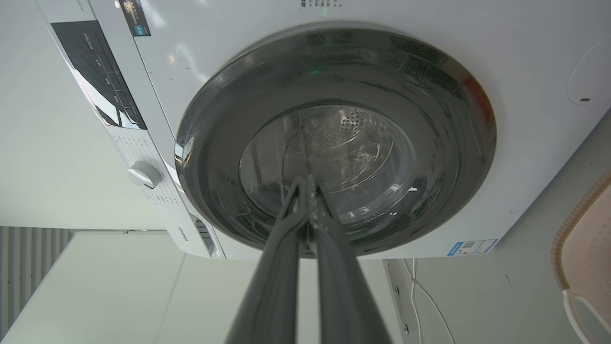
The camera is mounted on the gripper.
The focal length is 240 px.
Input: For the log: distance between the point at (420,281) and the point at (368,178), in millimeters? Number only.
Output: 836
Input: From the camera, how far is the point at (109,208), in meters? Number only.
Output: 1.131
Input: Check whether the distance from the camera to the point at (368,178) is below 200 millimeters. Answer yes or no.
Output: No
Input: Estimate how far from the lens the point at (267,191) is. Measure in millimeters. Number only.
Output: 461
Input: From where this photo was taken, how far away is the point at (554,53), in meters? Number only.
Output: 0.295
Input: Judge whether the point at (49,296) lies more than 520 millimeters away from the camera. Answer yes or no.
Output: Yes
